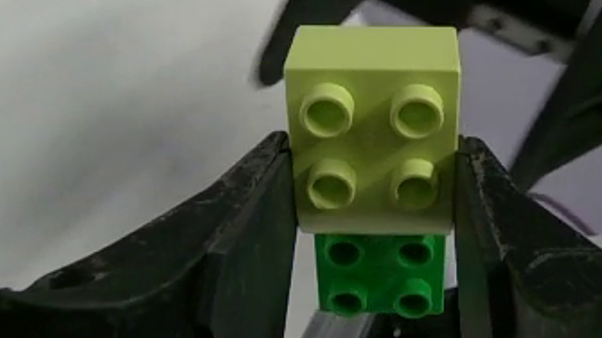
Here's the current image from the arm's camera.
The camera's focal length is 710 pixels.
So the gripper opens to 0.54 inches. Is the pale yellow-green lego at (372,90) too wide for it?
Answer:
Yes
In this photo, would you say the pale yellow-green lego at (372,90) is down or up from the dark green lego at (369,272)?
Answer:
up
